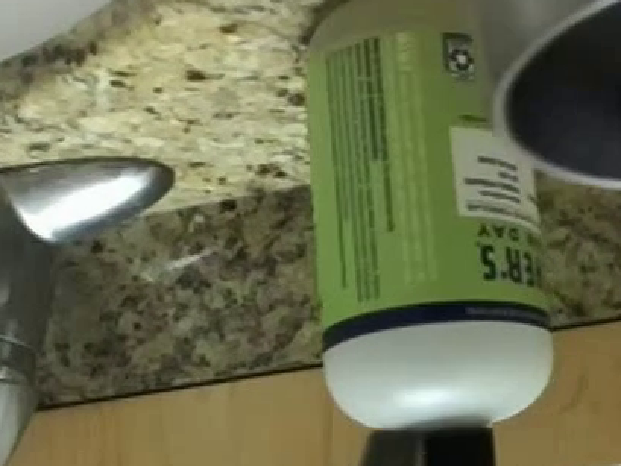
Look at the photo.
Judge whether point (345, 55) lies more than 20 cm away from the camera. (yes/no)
Yes.
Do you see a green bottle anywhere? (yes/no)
Yes.
